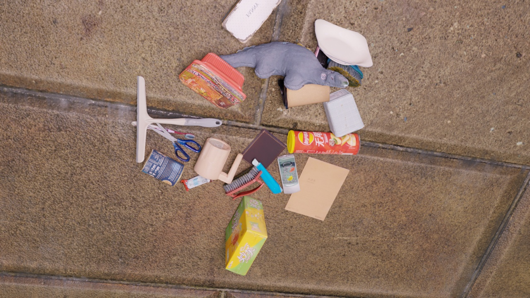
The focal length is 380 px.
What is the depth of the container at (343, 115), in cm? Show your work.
Edges: (334, 92), (349, 133)
Real span ~ 13.1 cm
Apparent span = sqrt((349 - 334)**2 + (133 - 92)**2) = 44 px
Depth = focal length * real span / apparent span = 380 * 13.1 / 44 = 113.1 cm
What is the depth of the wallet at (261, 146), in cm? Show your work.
Edges: (274, 135), (250, 163)
Real span ~ 11.6 cm
Apparent span = sqrt((274 - 250)**2 + (163 - 135)**2) = 37 px
Depth = focal length * real span / apparent span = 380 * 11.6 / 37 = 119.1 cm
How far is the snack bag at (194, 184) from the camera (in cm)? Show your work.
Edges: (186, 190), (211, 180)
Real span ~ 8.7 cm
Apparent span = sqrt((211 - 186)**2 + (190 - 180)**2) = 27 px
Depth = focal length * real span / apparent span = 380 * 8.7 / 27 = 122.4 cm
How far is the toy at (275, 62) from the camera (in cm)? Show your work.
Edges: (219, 56), (347, 85)
Real span ~ 35.3 cm
Apparent span = sqrt((347 - 219)**2 + (85 - 56)**2) = 131 px
Depth = focal length * real span / apparent span = 380 * 35.3 / 131 = 102.4 cm
